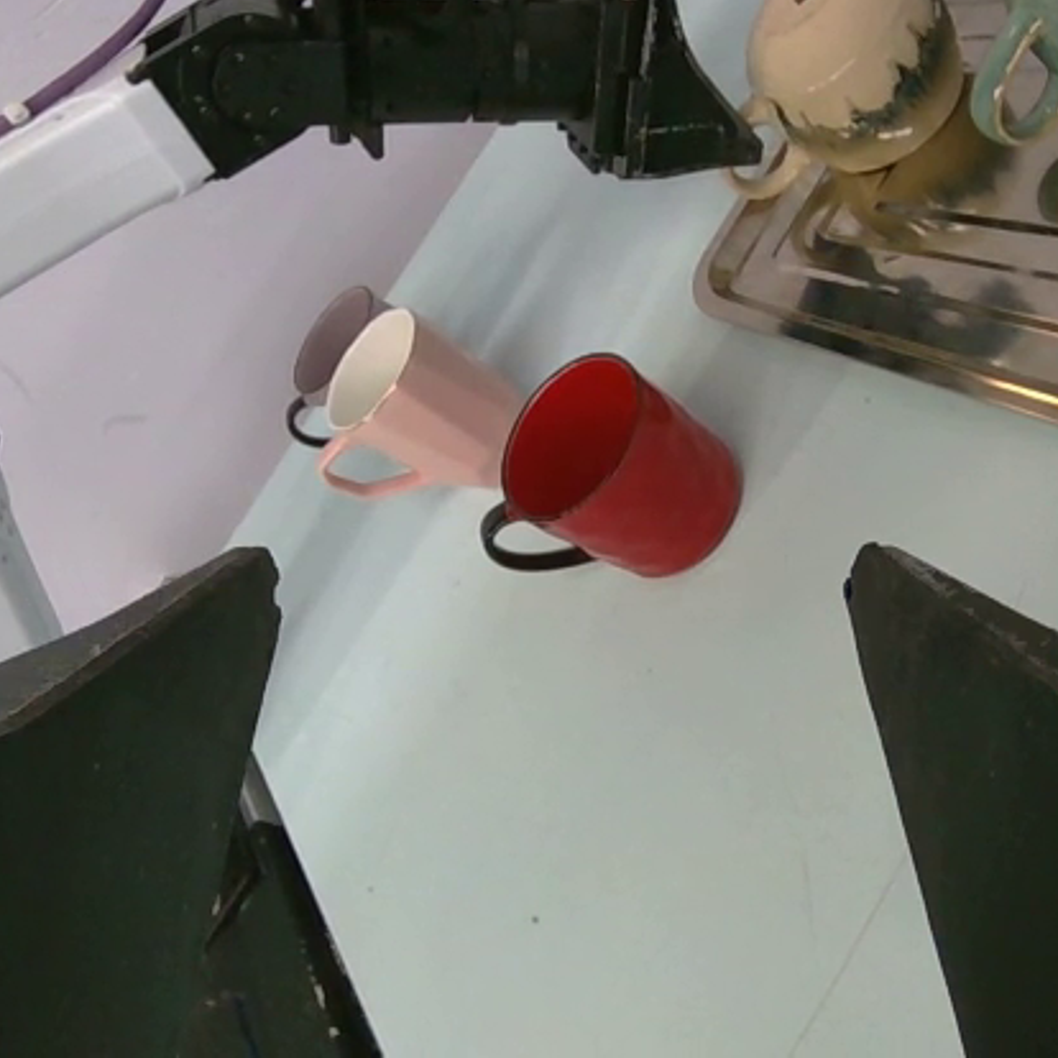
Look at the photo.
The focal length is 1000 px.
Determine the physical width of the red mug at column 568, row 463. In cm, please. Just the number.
11.5

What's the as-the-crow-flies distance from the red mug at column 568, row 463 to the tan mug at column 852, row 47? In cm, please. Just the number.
24.5

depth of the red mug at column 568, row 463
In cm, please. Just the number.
51.6

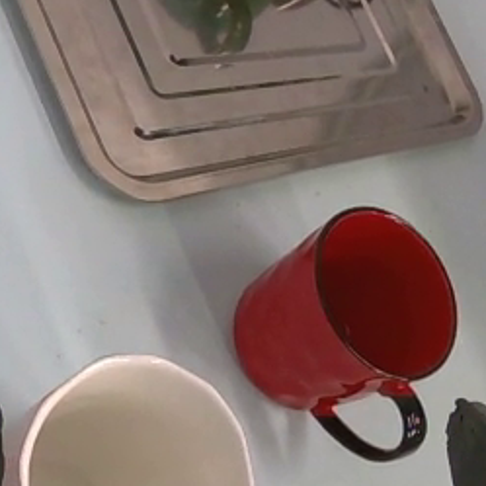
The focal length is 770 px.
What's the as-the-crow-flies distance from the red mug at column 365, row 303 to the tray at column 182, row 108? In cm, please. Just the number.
15.6

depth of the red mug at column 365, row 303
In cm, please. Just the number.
42.6

